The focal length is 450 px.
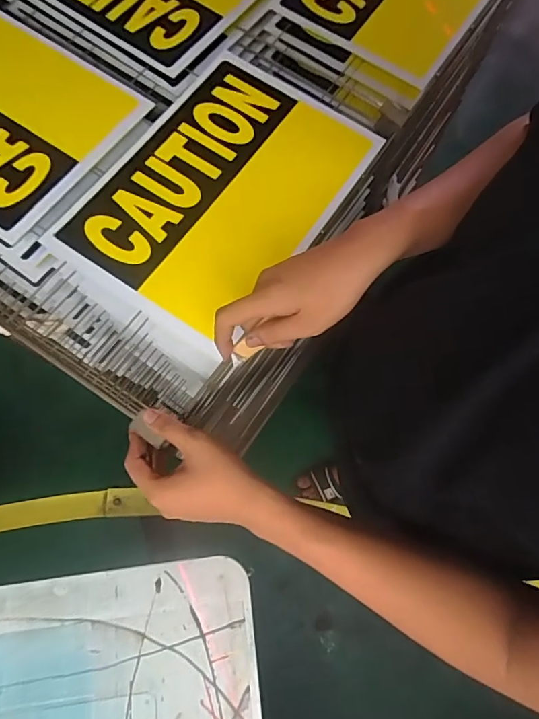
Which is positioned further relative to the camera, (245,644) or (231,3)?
(231,3)

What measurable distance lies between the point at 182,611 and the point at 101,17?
0.783m

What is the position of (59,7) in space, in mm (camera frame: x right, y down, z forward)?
(-284, -479, 612)

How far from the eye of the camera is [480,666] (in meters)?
0.332

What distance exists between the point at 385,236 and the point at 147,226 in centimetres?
28.7

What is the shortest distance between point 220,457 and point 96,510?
1.369 ft

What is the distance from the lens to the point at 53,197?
1.725 ft

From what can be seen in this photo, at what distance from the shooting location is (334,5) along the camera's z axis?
2.080ft

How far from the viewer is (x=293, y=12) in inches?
24.82

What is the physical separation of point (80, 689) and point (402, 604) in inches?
16.58

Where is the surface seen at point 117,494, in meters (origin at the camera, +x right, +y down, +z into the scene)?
(-0.241, 0.214, 0.726)

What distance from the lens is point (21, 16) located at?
668mm

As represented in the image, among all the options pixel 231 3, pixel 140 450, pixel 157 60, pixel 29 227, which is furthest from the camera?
pixel 231 3

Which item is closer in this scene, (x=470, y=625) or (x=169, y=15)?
(x=470, y=625)

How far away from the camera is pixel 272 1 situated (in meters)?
0.632

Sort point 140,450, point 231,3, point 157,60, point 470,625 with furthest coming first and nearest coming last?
point 231,3
point 157,60
point 140,450
point 470,625

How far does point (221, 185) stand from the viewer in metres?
0.540

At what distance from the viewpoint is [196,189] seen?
53.1 centimetres

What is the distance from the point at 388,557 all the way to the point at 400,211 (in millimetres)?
293

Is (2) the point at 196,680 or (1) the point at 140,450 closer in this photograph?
(1) the point at 140,450

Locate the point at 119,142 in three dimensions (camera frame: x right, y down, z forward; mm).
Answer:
(-185, -270, 558)

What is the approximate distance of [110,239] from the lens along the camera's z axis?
51.3cm

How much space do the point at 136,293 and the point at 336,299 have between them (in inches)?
9.26
